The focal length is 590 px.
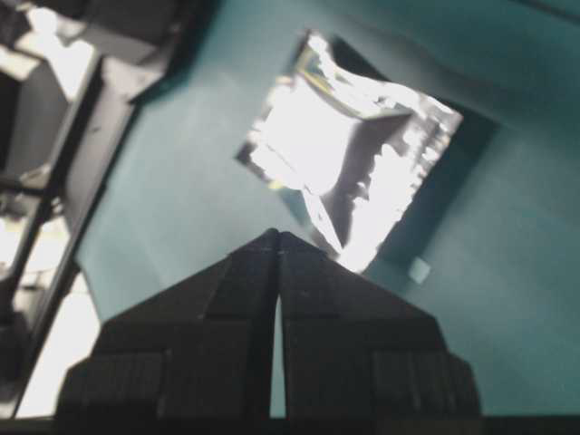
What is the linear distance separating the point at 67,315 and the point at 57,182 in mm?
190

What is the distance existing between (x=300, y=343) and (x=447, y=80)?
302mm

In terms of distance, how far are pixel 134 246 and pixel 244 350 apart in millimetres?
523

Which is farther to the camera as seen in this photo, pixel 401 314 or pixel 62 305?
pixel 62 305

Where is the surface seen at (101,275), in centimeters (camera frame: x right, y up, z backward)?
(-20.1, -5.3, -63.9)

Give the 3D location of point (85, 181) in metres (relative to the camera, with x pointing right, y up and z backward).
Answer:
(-0.244, 0.054, -0.717)

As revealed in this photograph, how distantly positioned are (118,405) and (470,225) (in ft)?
0.887

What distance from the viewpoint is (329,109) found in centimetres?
39.2

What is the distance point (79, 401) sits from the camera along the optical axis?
0.078 m

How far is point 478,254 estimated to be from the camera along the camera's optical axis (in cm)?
31.1

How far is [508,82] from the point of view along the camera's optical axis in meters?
0.322

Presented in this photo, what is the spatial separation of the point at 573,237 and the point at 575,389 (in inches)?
2.71

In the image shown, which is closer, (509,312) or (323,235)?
(509,312)

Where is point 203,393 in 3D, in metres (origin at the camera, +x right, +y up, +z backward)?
(-0.011, -0.022, -0.078)

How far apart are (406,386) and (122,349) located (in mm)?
39

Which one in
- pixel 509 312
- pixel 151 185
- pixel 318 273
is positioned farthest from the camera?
pixel 151 185

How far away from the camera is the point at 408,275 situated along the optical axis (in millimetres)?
340

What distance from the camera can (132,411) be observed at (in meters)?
0.078

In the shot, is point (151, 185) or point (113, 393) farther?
point (151, 185)

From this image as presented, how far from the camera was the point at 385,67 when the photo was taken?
0.393m

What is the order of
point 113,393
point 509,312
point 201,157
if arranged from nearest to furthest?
point 113,393 → point 509,312 → point 201,157

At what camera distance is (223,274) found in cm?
11.5

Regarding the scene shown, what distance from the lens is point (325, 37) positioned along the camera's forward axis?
1.431 feet
